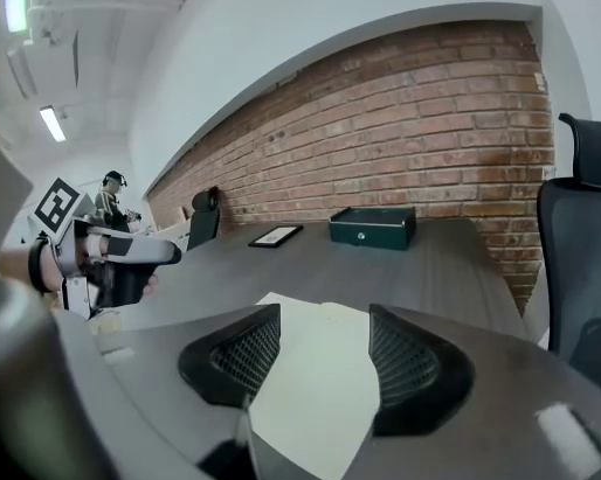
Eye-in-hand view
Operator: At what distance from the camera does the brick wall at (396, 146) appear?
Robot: 50.5 centimetres
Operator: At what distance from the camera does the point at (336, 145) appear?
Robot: 63.3 centimetres
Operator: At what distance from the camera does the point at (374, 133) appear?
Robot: 52.9 centimetres
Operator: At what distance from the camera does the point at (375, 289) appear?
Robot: 32.6 centimetres
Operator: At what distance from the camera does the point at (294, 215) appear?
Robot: 92.5 centimetres
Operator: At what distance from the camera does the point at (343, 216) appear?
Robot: 57.7 centimetres
